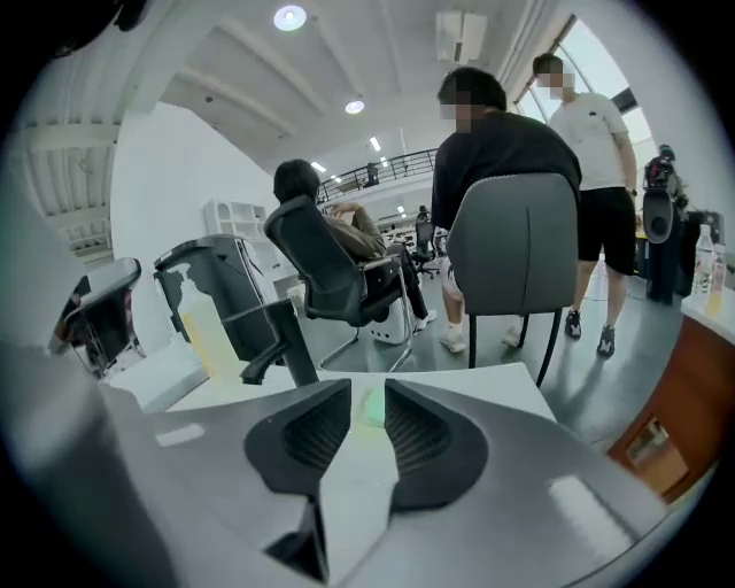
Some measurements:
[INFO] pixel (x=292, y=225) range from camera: 64.5 cm
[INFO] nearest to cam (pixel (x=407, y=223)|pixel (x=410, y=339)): Pixel (x=410, y=339)
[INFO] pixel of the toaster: Toaster not found
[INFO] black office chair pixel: (x=326, y=270)
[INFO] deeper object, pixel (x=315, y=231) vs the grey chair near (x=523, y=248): Pixel (x=315, y=231)
